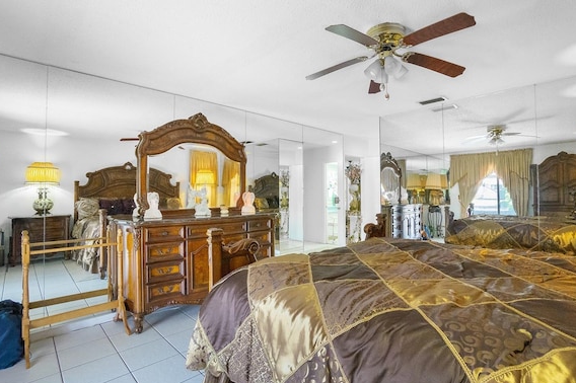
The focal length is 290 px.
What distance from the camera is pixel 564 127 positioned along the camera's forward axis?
2903 mm

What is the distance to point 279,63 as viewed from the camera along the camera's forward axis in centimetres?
263

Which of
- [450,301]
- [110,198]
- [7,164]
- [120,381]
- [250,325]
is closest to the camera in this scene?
[450,301]

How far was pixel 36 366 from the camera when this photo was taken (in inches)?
81.9

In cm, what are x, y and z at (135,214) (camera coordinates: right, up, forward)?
(-157, -24, 306)

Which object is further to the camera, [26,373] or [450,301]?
[26,373]

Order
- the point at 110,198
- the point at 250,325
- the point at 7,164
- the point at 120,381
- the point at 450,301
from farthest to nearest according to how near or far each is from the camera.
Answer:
the point at 110,198
the point at 7,164
the point at 120,381
the point at 250,325
the point at 450,301

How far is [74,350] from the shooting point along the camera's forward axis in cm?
230

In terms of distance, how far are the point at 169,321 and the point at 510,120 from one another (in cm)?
426

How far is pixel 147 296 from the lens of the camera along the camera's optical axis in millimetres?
2671

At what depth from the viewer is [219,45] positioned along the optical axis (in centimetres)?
232

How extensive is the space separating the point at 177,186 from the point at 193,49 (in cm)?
162

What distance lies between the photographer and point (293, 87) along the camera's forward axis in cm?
323

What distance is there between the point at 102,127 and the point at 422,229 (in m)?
4.26

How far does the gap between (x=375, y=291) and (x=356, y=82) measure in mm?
2518

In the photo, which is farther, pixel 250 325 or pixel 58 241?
pixel 58 241

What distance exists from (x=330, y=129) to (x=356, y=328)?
4793mm

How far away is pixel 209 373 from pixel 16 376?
1474 millimetres

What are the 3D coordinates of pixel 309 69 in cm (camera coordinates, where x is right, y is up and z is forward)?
(21, 115, 275)

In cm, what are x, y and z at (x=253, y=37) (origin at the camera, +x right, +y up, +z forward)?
(-26, 116, 221)

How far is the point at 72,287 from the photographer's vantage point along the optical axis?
295cm

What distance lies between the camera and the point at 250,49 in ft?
7.81

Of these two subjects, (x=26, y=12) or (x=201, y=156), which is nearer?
(x=26, y=12)
